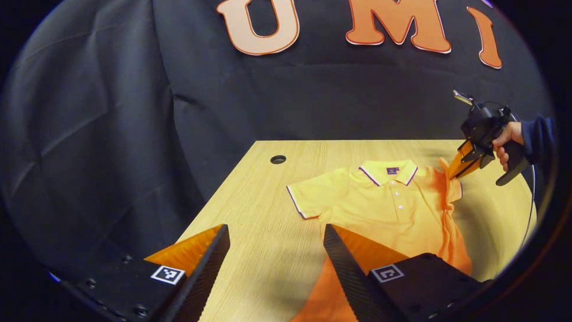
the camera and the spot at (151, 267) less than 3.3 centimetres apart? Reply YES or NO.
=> NO
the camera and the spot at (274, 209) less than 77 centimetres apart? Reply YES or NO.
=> YES
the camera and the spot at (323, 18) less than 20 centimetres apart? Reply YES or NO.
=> NO
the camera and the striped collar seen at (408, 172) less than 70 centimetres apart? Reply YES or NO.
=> YES
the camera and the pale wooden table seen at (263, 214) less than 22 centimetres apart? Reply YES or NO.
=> NO
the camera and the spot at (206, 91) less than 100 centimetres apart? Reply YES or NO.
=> YES
